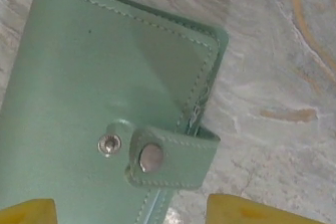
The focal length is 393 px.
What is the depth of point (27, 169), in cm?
15.3
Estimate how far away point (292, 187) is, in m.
0.17
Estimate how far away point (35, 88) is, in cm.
14.7
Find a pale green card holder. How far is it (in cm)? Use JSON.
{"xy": [91, 127], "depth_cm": 14.9}
